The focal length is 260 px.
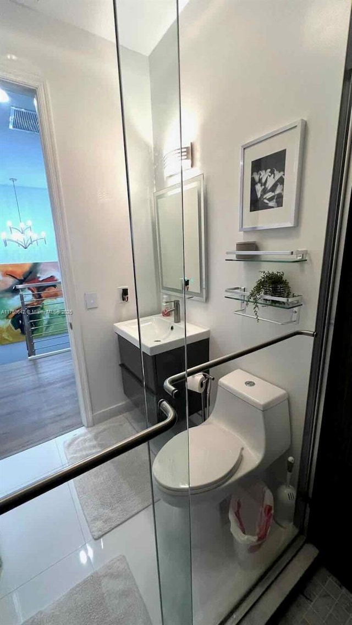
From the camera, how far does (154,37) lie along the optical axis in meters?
1.17

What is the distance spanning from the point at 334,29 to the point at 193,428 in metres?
1.82

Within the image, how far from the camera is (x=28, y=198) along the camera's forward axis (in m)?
3.45

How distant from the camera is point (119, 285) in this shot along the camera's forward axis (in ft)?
6.91

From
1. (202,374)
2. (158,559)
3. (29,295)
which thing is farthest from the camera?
(29,295)

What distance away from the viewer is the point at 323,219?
106cm

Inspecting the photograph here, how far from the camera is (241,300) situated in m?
1.47

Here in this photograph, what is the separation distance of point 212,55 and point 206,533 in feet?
8.35

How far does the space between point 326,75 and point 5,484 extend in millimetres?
2747

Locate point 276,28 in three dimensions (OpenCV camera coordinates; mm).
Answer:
(434, -1227, 1112)

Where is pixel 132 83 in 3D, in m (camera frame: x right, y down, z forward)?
(-0.18, -0.95, 1.06)

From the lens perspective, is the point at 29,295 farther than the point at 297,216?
Yes

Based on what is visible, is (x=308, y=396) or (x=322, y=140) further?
(x=308, y=396)

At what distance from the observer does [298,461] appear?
134 centimetres

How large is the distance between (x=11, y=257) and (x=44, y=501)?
122 inches

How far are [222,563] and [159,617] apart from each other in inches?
13.2

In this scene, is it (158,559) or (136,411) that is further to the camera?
(136,411)

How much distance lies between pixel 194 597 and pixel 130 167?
6.01 feet

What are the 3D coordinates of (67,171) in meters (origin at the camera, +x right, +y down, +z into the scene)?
(-0.73, -0.96, 1.74)

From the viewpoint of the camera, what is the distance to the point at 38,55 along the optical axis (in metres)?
1.52

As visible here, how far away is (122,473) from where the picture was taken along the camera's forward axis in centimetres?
174

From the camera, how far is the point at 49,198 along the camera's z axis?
174 cm

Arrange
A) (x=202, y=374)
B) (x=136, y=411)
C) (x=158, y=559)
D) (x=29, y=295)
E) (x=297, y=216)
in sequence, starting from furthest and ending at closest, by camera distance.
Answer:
(x=29, y=295), (x=136, y=411), (x=202, y=374), (x=297, y=216), (x=158, y=559)
